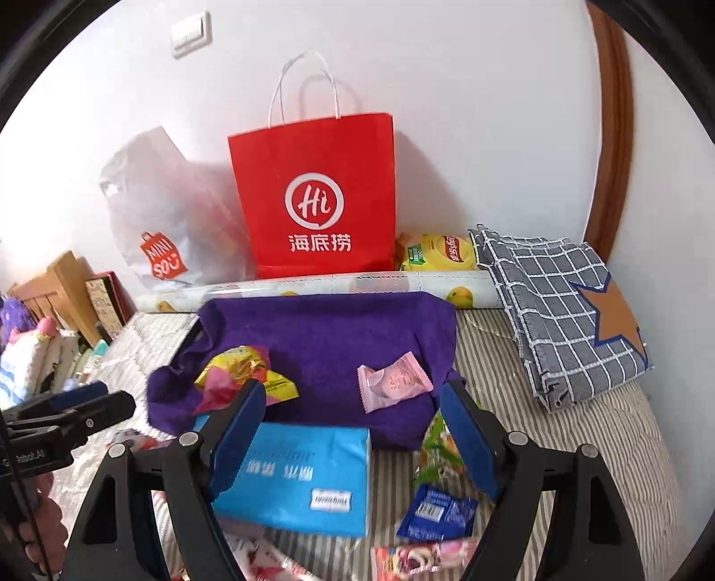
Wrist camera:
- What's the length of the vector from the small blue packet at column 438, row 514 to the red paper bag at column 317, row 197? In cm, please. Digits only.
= 38.9
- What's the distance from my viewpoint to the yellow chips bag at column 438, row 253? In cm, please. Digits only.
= 44.3
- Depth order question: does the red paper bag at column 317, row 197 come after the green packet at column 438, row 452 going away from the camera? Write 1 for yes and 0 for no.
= 1
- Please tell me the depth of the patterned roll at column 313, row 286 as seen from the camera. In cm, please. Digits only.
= 38.6
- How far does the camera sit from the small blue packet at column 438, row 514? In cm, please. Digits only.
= 16.8
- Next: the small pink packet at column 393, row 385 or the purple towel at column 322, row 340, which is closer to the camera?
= small pink packet
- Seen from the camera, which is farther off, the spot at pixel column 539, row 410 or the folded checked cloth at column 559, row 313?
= folded checked cloth at column 559, row 313
